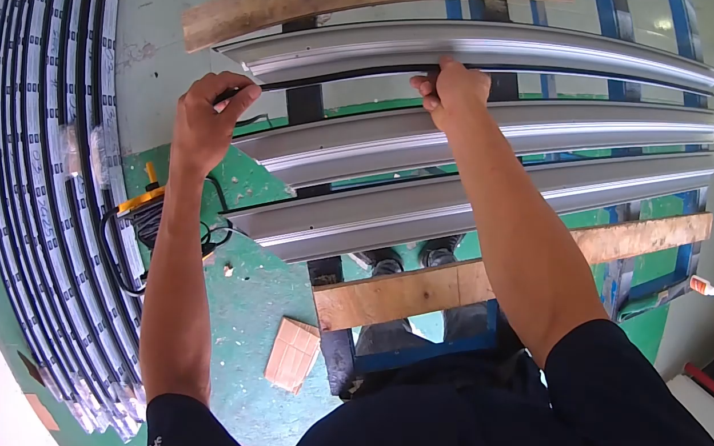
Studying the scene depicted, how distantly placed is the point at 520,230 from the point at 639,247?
1.602 ft

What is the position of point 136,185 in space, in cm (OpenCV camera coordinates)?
(-91.9, -16.1, 124.5)

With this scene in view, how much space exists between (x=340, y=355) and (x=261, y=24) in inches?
20.84

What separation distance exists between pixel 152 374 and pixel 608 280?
81.3 cm

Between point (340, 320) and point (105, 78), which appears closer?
point (340, 320)

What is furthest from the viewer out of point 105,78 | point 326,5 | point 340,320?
point 105,78

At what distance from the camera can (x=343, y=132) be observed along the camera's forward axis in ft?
1.500

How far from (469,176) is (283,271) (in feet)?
3.697

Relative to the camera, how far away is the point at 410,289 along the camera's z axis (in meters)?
0.522

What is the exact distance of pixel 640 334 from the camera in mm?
1694

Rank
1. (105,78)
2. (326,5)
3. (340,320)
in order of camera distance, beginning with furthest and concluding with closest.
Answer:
(105,78)
(340,320)
(326,5)

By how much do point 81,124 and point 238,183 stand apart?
0.757 m

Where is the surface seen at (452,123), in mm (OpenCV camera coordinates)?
(104, -111, 370)

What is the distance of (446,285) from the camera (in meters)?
0.526

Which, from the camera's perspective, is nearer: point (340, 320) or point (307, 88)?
point (307, 88)

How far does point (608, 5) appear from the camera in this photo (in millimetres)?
453

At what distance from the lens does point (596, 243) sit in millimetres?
526

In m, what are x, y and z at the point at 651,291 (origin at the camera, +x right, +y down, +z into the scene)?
(0.683, 0.158, 0.599)

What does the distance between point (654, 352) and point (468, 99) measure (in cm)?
270.0

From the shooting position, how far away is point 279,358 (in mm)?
1413

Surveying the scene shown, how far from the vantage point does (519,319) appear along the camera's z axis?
29.2cm

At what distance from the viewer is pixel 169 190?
0.352m
